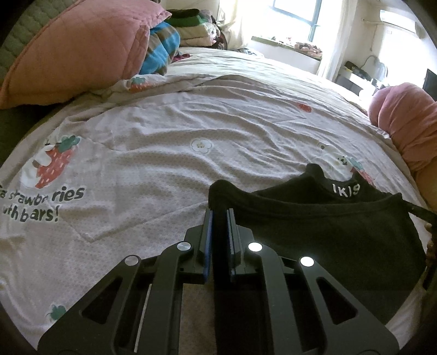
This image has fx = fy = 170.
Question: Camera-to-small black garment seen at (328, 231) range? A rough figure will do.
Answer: 0.15 m

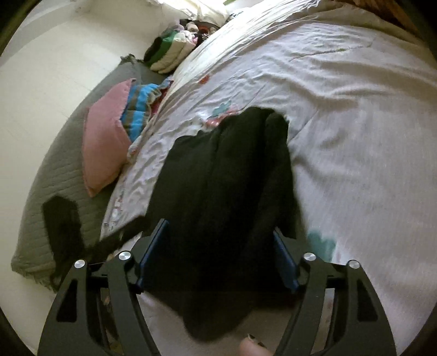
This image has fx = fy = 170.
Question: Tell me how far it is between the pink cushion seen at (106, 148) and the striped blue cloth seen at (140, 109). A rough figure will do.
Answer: 0.26 m

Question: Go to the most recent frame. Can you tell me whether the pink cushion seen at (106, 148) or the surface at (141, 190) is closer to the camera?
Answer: the surface at (141, 190)

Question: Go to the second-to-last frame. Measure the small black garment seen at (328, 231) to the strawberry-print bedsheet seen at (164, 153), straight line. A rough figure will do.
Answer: 0.22 m

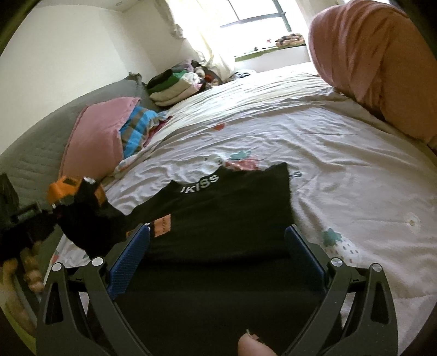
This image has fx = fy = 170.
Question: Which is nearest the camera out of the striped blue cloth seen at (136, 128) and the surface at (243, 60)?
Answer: the striped blue cloth seen at (136, 128)

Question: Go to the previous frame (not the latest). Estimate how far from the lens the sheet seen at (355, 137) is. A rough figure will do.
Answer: 0.11 m

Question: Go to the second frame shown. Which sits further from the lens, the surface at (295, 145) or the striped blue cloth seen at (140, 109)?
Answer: the striped blue cloth seen at (140, 109)

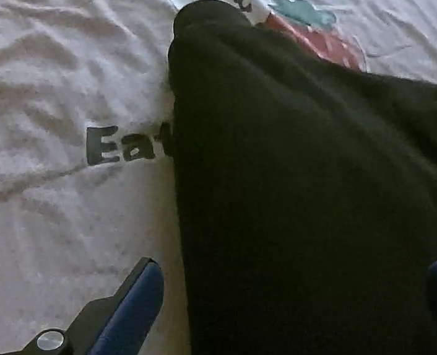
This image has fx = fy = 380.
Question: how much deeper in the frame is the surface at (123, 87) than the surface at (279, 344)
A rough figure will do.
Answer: 0.09 m

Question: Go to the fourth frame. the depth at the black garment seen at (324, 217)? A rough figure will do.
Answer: 0.14 m

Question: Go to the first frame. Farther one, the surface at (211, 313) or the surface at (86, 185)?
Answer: the surface at (86, 185)

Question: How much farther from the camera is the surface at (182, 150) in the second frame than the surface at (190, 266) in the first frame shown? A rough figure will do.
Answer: 0.20 m

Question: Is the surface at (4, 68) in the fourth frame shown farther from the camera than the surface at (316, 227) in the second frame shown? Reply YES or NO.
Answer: YES

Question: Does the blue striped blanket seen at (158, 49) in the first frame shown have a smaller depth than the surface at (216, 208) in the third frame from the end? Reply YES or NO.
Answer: NO

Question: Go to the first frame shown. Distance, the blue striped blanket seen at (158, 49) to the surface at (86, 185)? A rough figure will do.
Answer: 0.44 m

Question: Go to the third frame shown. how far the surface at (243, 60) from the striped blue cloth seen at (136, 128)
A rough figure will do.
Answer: 2.29 m

